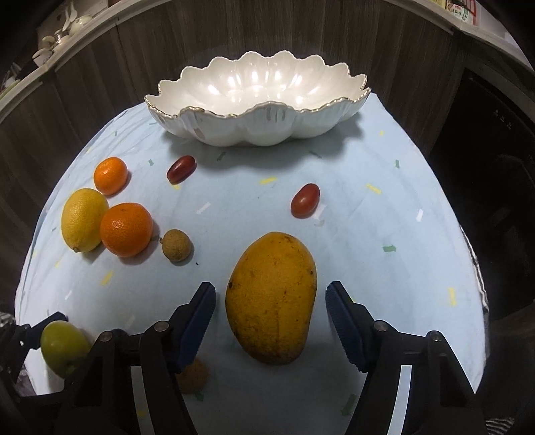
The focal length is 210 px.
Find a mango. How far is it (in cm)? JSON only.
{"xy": [272, 286], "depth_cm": 9.8}
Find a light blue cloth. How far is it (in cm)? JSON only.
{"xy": [376, 206], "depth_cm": 15.9}
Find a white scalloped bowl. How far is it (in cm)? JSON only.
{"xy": [266, 97], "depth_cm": 27.7}
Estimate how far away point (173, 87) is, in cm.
22.9
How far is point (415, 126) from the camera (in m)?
0.51
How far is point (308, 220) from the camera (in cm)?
15.7
